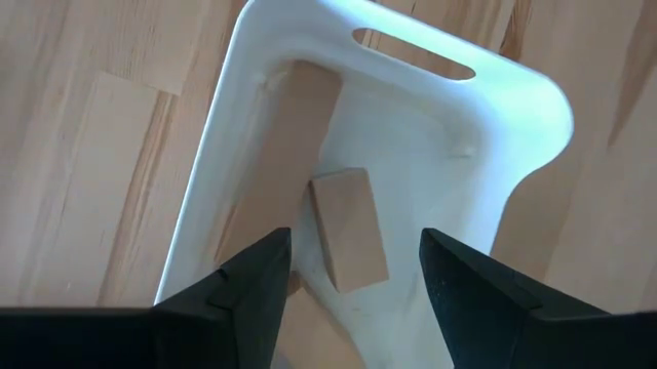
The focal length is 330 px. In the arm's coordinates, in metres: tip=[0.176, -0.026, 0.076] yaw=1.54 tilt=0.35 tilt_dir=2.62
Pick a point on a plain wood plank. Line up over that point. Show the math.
Plain wood plank: at (341, 190)
Spot straight below the gripper: (329, 218)
Error right in the image ≈ 0.007 m
Error up in the image ≈ 0.015 m
Image right, in the arm's axes = (cos(yaw), sin(yaw)) = (cos(1.54), sin(1.54)) = (0.031, 1.000)
Image up, in the arm's axes = (-sin(yaw), cos(yaw)) = (-1.000, 0.031)
Move = error right × image right + error up × image up = 0.007 × (0.031, 1.000) + 0.015 × (-1.000, 0.031) = (-0.015, 0.007) m
New position = tip + move = (0.176, -0.026) + (-0.015, 0.007) = (0.161, -0.019) m
Distance to move = √((-0.015)² + 0.007²) = 0.017 m
Already lined up (within 0.02 m)? 0.017 < 0.02, so yes
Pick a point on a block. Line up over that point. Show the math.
Block: at (315, 344)
Spot straight below the gripper: (329, 218)
Error right in the image ≈ -0.007 m
Error up in the image ≈ -0.067 m
Image right, in the arm's axes = (cos(yaw), sin(yaw)) = (cos(1.54), sin(1.54)) = (0.031, 1.000)
Image up, in the arm's axes = (-sin(yaw), cos(yaw)) = (-1.000, 0.031)
Move = error right × image right + error up × image up = -0.007 × (0.031, 1.000) + (-0.067) × (-1.000, 0.031) = (0.067, -0.009) m
New position = tip + move = (0.176, -0.026) + (0.067, -0.009) = (0.243, -0.035) m
Distance to move = √(0.067² + (-0.009)²) = 0.068 m
Already lined up (within 0.02 m)? 0.068 ≥ 0.02, so no
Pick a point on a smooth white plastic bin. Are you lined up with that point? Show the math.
Smooth white plastic bin: at (448, 138)
Spot straight below the gripper: (329, 218)
Error right in the image ≈ 0.082 m
Error up in the image ≈ 0.046 m
Image right, in the arm's axes = (cos(yaw), sin(yaw)) = (cos(1.54), sin(1.54)) = (0.031, 1.000)
Image up, in the arm's axes = (-sin(yaw), cos(yaw)) = (-1.000, 0.031)
Move = error right × image right + error up × image up = 0.082 × (0.031, 1.000) + 0.046 × (-1.000, 0.031) = (-0.043, 0.083) m
New position = tip + move = (0.176, -0.026) + (-0.043, 0.083) = (0.133, 0.057) m
Distance to move = √((-0.043)² + 0.083²) = 0.093 m
Lined up (within 0.02 m)? 0.093 ≥ 0.02, so no
